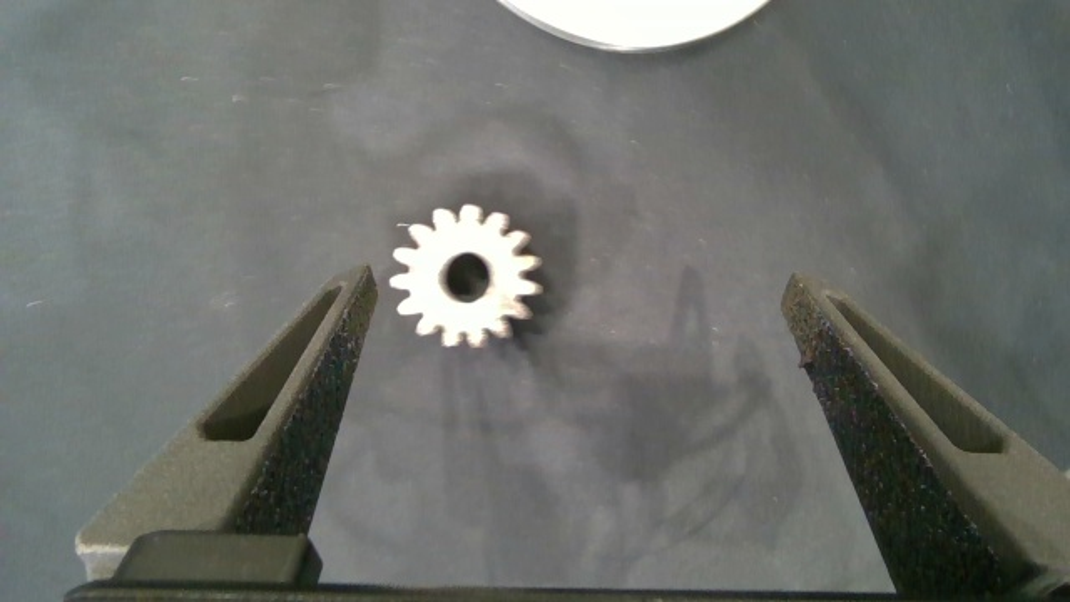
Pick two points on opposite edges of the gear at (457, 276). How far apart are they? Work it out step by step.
Physical size ≈ 4.0 cm
Endpoints: (390, 281), (527, 272)
Apparent size = √((527 - 390)² + (281 - 272)²) = 137 px
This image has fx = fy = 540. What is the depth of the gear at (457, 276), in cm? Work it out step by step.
Distance from the camera = focal length · physical size / apparent size = 540 · 4.0 / 137 = 15.8 cm
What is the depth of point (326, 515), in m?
0.188
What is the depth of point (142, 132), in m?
0.162
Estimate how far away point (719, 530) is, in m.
0.212
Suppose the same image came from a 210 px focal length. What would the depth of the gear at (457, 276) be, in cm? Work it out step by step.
Distance from the camera = focal length · physical size / apparent size = 210 · 4.0 / 137 = 6.1 cm
